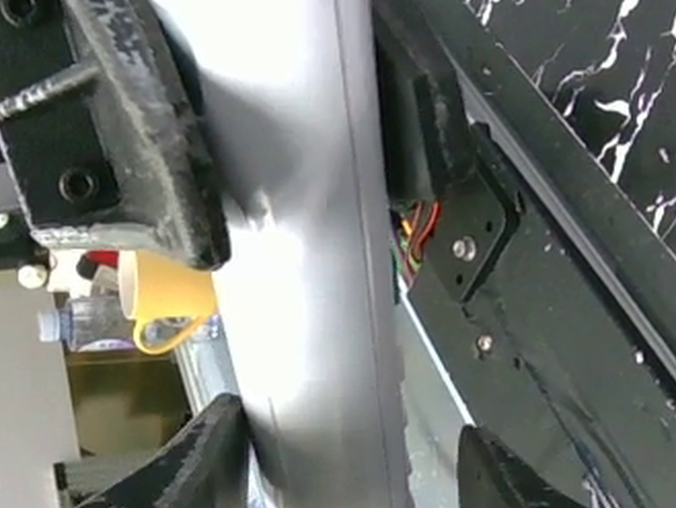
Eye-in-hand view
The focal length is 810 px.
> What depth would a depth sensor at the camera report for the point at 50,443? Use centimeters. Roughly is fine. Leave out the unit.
238
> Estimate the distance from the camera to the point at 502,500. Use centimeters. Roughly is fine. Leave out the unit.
10
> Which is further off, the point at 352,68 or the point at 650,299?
point at 650,299
